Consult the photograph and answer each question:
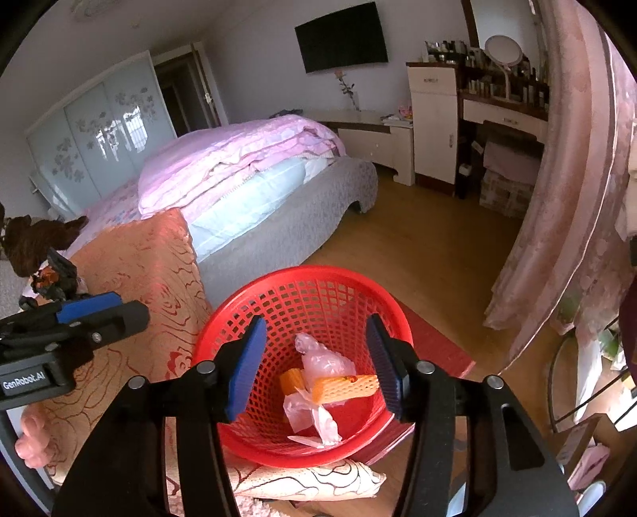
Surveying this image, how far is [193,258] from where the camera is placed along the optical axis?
1.183ft

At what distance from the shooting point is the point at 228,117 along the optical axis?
345.5 centimetres

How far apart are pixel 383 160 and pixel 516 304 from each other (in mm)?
1240

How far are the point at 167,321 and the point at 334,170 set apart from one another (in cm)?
101.6

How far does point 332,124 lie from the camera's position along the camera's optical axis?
1.60 m

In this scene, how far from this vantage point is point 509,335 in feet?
1.99

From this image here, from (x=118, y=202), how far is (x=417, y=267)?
177.1 cm

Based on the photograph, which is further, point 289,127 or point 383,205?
point 383,205

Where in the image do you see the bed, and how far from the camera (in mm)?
(238, 175), 830 mm

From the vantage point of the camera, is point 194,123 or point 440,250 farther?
point 194,123

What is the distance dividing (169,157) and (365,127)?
3.897ft

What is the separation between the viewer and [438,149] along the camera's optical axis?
44.45 inches

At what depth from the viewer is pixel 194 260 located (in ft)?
1.19

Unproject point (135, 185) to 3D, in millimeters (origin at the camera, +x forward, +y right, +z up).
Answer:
(1354, -1300, 552)

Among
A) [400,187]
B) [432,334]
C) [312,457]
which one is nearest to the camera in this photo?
[312,457]

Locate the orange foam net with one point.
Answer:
(345,385)

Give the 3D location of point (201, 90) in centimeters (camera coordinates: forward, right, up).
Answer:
(286.0, -182.3, 273.0)

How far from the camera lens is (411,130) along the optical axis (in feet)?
3.83

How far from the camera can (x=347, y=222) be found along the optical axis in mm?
1228

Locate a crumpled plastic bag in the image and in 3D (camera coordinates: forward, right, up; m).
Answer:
(322, 364), at (0.280, 0.007, -0.124)

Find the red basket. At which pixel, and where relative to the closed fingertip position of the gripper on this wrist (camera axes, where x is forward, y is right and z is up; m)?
(338, 286), offset (0.132, 0.022, 0.011)
